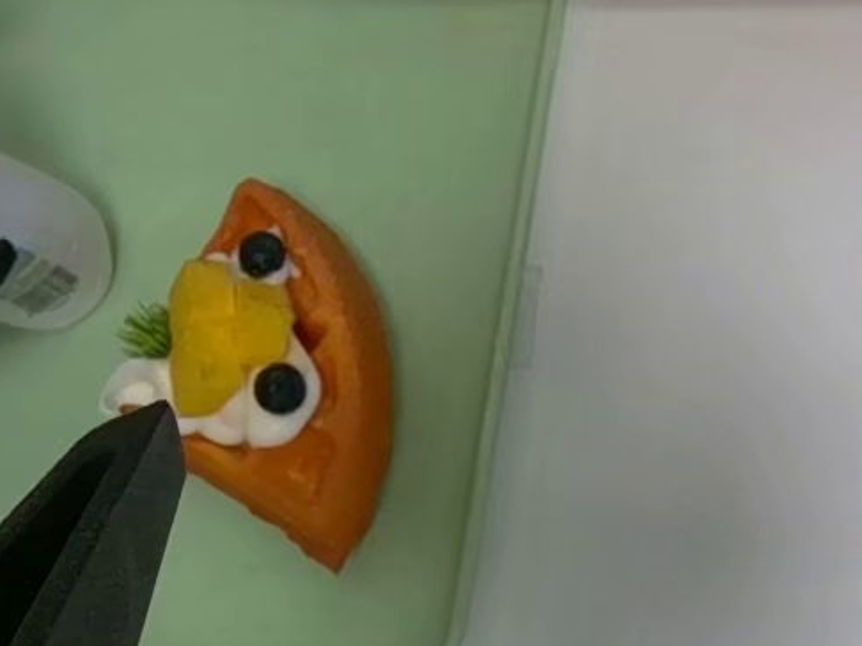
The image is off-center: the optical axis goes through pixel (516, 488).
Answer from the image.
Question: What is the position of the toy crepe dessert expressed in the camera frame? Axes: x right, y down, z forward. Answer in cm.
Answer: [-6.6, -3.4, 29.4]

